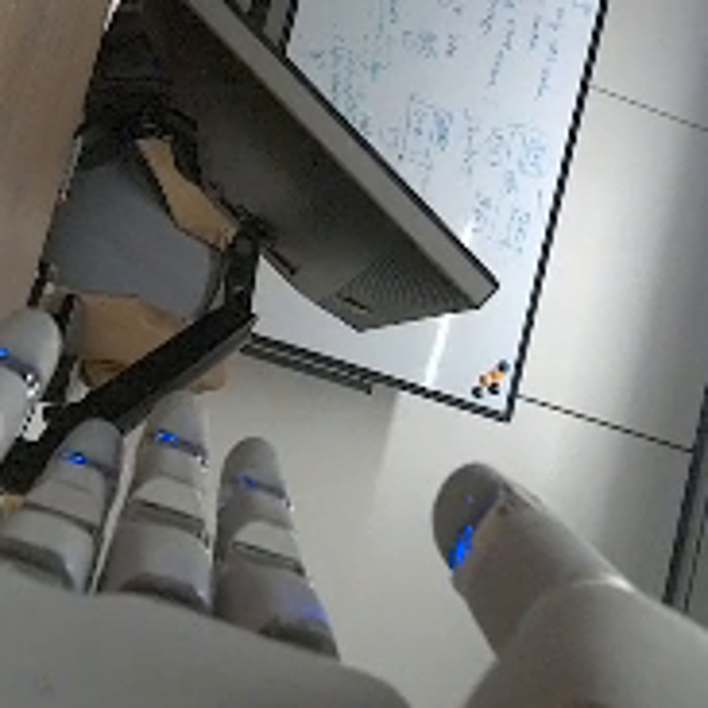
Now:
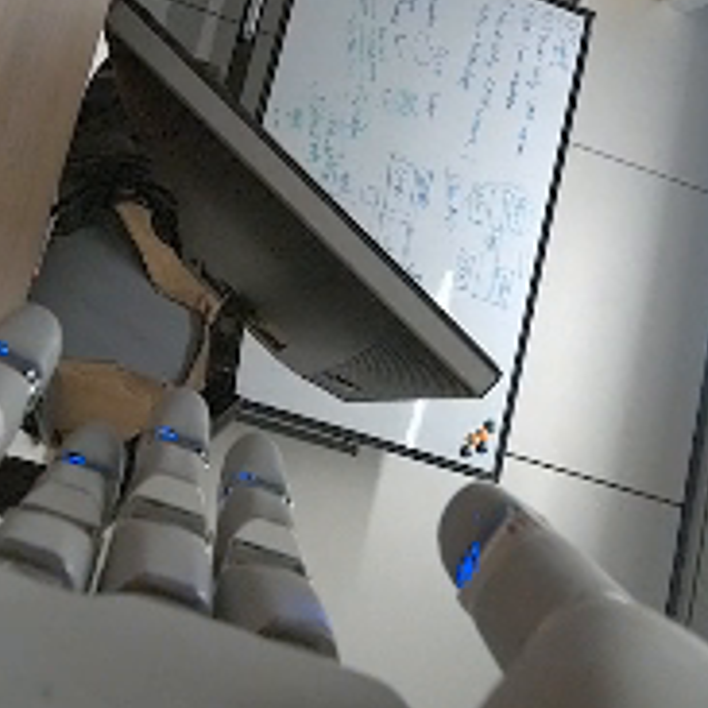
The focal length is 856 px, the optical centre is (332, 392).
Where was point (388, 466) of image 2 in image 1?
[402, 405]
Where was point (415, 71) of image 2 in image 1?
[437, 12]
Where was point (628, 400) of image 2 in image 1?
[642, 346]
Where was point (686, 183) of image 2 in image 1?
out of view
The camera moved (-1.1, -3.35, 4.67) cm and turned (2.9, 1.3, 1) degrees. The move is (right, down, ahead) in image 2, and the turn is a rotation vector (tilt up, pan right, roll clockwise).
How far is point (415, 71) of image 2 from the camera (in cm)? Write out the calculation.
Match in image 1: (437, 12)
Lens distortion: small, but non-square pixels can throw off triangulation
Estimated depth: about 216.3 cm
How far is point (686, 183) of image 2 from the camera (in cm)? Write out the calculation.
Match in image 1: out of view, so can't triangulate
Estimated depth: about 256.0 cm
